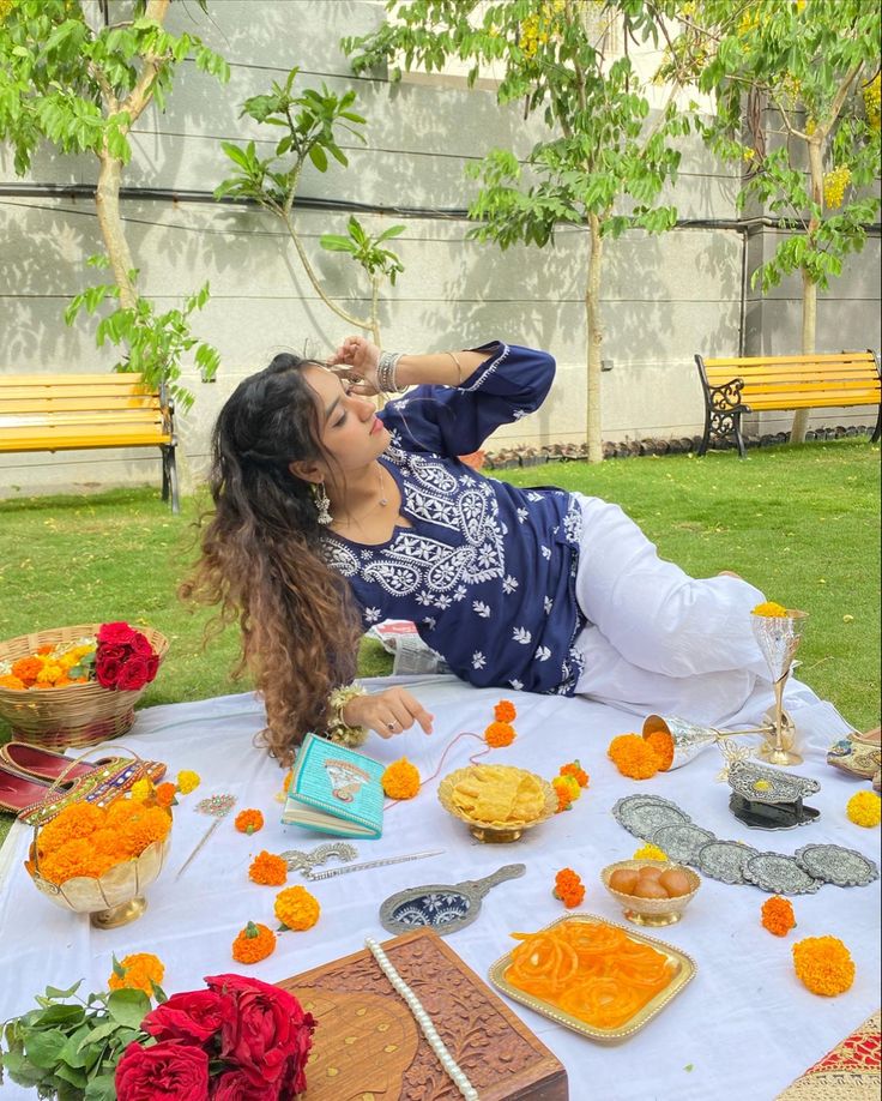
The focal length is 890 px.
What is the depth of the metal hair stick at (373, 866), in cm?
108.3
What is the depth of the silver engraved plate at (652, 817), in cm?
114.4
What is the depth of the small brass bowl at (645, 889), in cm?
89.5
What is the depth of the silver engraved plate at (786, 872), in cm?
97.0
